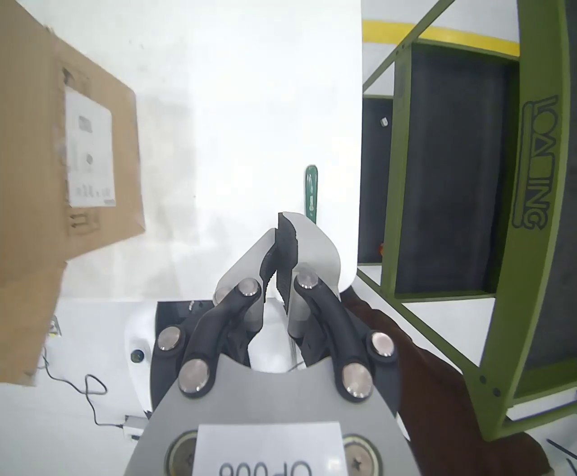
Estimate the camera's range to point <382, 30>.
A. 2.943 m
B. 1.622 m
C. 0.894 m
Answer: C. 0.894 m
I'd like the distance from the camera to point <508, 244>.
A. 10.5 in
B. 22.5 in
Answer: A. 10.5 in
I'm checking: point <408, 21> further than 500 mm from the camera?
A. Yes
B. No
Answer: A. Yes
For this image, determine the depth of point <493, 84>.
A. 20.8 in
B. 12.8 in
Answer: A. 20.8 in
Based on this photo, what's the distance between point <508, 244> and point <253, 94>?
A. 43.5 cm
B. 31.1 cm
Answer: A. 43.5 cm
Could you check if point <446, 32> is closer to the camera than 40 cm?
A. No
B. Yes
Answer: A. No
